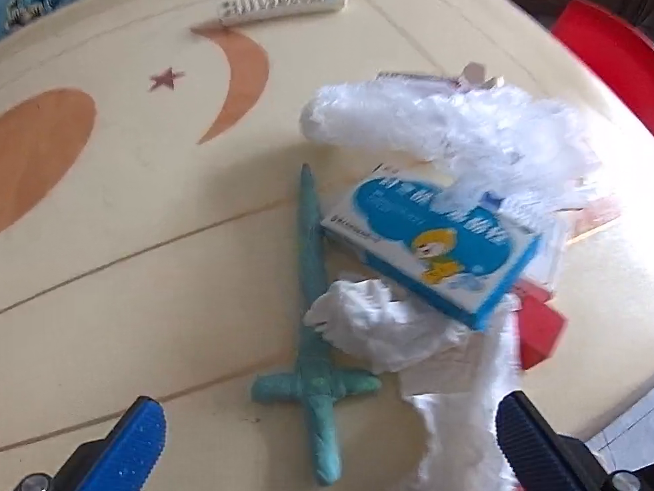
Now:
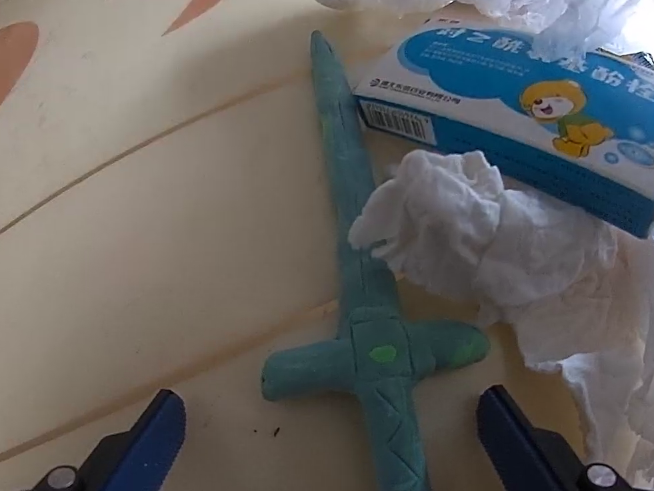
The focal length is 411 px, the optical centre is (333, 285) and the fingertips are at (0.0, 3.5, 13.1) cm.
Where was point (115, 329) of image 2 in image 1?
[161, 355]
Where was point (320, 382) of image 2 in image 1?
[284, 395]
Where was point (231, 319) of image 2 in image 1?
[235, 356]
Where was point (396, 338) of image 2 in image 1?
[325, 374]
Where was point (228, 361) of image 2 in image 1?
[231, 379]
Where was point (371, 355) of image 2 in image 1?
[311, 382]
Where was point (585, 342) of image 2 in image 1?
[447, 387]
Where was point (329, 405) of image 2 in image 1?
[286, 407]
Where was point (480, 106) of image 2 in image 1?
[388, 246]
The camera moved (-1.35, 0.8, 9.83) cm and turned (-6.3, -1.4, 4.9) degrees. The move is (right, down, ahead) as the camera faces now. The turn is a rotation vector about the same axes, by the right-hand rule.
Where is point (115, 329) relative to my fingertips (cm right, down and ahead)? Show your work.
In image 1: (161, 355)
Lens distortion: too large to triangulate
Depth ≈ 13.1 cm
Right of the camera ≈ -7.8 cm
Down from the camera ≈ 1.6 cm
Offset = (right, down, depth) − fingertips = (-7.8, 1.6, 13.1) − (0.0, 3.5, 13.1) = (-7.8, -1.9, 0.0) cm
Between the fingers? no
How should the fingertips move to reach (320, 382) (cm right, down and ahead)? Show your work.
In image 1: (284, 395)
Lens distortion: too large to triangulate
Depth ≈ 11.4 cm
Right of the camera = (x − centre x) × depth / focal length = (320 − 333) × 11.4 / 411 = -0.4 cm
Down from the camera = (y − centre y) × depth / focal length = (382 − 285) × 11.4 / 411 = 2.7 cm
Offset = (right, down, depth) − fingertips = (-0.4, 2.7, 11.4) − (0.0, 3.5, 13.1) = (-0.4, -0.8, -1.7) cm
Between the fingers? maybe
